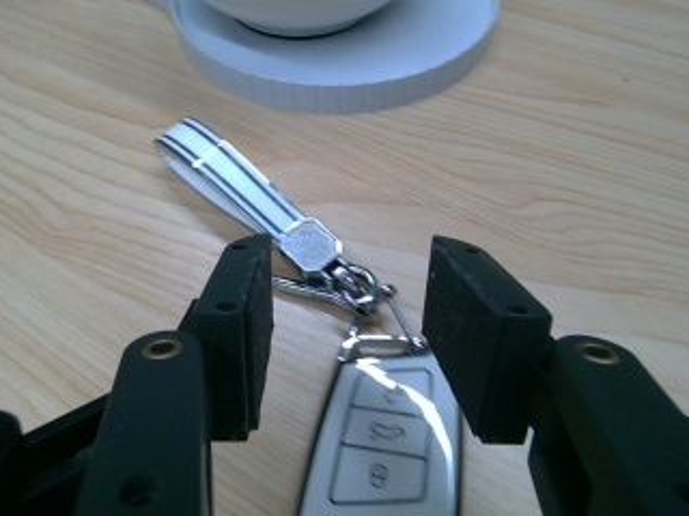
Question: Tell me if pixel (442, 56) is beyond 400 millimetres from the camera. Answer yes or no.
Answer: no

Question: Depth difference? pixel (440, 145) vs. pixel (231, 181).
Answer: Depth difference is 40 millimetres.

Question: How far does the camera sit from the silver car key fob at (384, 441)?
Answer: The camera is 120 millimetres from the silver car key fob at (384, 441).

